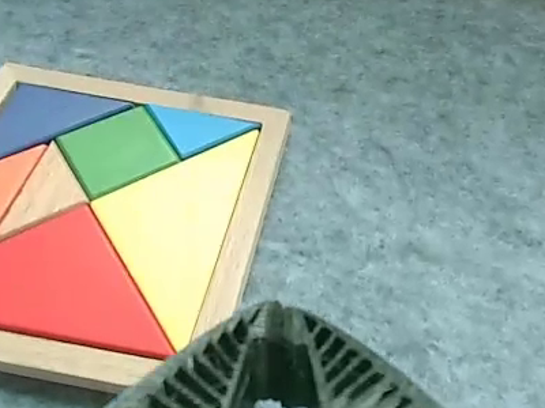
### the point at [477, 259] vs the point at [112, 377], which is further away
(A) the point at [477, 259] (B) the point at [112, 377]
(A)

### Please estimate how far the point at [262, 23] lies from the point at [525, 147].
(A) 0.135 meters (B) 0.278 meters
(A)

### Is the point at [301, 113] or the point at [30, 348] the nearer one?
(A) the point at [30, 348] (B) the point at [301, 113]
(A)

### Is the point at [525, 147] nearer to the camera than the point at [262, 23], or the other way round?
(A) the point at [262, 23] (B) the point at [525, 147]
(B)

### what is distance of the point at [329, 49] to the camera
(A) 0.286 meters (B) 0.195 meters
(A)

